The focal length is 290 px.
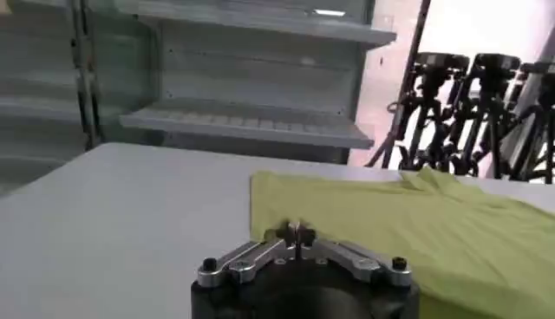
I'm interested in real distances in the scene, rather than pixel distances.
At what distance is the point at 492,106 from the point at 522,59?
0.639m

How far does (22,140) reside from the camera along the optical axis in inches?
52.18

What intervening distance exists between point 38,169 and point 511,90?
7.549 feet

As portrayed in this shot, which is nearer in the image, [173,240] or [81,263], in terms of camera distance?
[81,263]

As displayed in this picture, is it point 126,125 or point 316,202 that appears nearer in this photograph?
point 316,202

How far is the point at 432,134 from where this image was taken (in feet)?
3.842

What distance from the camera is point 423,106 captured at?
1.146 m

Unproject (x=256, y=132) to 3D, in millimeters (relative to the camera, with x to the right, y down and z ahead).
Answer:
(-79, -110, 1023)

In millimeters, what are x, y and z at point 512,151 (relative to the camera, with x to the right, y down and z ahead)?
(1108, -56, 1344)

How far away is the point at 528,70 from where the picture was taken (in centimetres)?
126.4

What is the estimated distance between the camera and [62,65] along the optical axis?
1245 millimetres

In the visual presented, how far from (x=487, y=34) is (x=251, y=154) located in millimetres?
1379

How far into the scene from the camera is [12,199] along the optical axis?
0.360 meters

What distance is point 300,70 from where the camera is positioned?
1.290m

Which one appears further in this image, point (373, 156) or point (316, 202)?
point (373, 156)

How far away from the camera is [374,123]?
140.5 centimetres

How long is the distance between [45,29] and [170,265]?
1.423 meters
